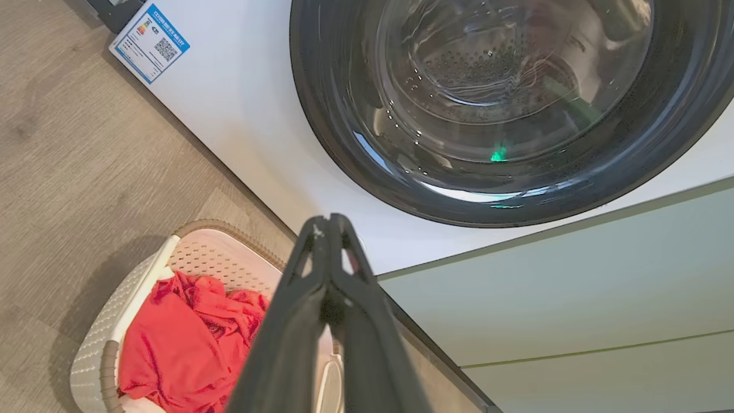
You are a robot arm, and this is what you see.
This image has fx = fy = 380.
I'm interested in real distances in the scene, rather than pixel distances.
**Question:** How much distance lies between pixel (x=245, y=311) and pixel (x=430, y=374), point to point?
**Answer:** approx. 702 mm

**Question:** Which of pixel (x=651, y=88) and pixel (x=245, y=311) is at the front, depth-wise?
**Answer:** pixel (x=651, y=88)

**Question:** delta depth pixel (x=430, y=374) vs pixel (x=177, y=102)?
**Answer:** approx. 506 mm

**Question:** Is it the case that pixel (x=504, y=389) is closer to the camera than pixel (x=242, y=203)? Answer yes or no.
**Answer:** no

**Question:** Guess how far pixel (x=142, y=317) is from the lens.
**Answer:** approx. 410 mm

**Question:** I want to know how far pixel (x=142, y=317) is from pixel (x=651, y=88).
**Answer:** approx. 611 mm

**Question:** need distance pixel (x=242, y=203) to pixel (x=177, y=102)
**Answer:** approx. 207 mm

